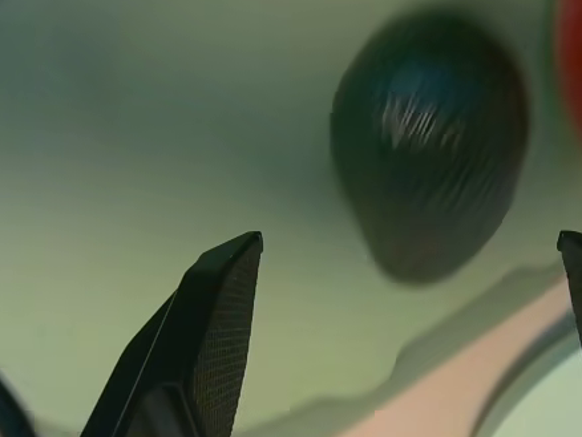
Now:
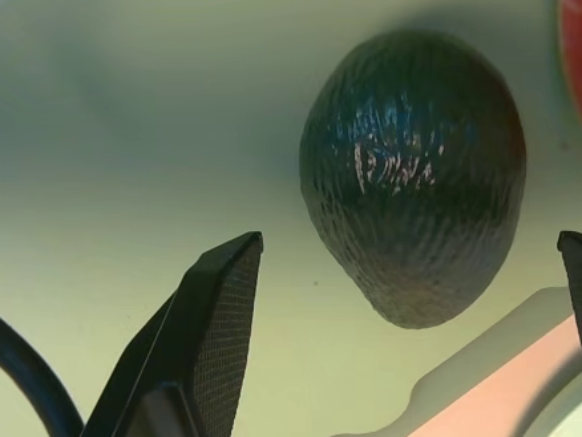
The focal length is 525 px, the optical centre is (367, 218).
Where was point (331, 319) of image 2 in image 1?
[330, 282]
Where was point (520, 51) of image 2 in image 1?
[520, 46]
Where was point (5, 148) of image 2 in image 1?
[45, 89]
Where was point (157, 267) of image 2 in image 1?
[174, 219]
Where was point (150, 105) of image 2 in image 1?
[189, 62]
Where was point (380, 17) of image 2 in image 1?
[404, 3]
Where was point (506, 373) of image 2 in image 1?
[483, 346]
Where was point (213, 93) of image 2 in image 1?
[248, 56]
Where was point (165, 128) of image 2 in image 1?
[200, 84]
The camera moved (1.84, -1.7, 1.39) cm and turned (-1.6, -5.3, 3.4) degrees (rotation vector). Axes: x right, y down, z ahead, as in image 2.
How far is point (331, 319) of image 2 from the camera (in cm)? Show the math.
In image 1: (330, 282)
Lens distortion: small
Without the rotation = (330, 282) rotated by (1.6, 5.3, -3.4) degrees = (382, 268)
Shift in x = 382 - 331 = 51 px
Pixels from centre = 382 - 367 = 15 px
Depth = (focal length * move right - pixels from centre * move ahead) / shift = (525 * 1.84 - 15 * 1.39) / 51 = (966 - 20.85) / 51 = 945.15 / 51 = 18.5 cm
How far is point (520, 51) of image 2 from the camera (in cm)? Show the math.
In image 1: (520, 46)
Lens distortion: small
Without the rotation = (520, 46) rotated by (1.6, 5.3, -3.4) degrees = (565, 13)
Shift in x = 565 - 520 = 45 px
Pixels from centre = 565 - 367 = 198 px
Depth = (focal length * move right - pixels from centre * move ahead) / shift = (525 * 1.84 - 198 * 1.39) / 45 = (966 - 275.22) / 45 = 690.78 / 45 = 15.4 cm
